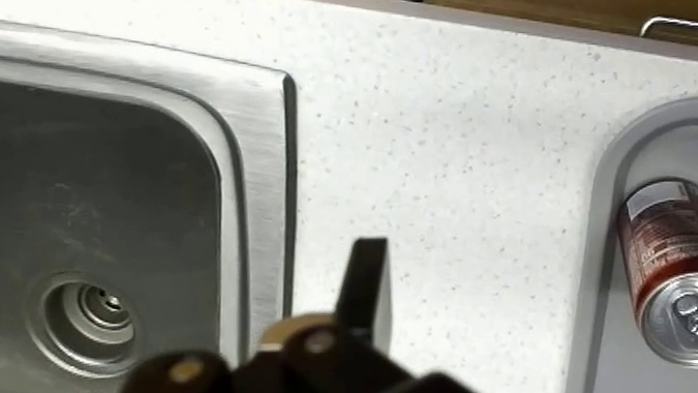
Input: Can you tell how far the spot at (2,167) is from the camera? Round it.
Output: 0.68 m
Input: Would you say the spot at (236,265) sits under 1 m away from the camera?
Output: yes
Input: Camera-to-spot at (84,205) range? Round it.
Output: 0.68 m
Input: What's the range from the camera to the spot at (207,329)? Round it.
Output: 0.72 m
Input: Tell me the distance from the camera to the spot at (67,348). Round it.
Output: 0.78 m
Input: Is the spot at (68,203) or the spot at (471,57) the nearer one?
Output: the spot at (471,57)
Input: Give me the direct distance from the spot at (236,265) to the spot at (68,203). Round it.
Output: 0.24 m
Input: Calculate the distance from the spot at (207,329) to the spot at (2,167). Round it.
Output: 0.22 m
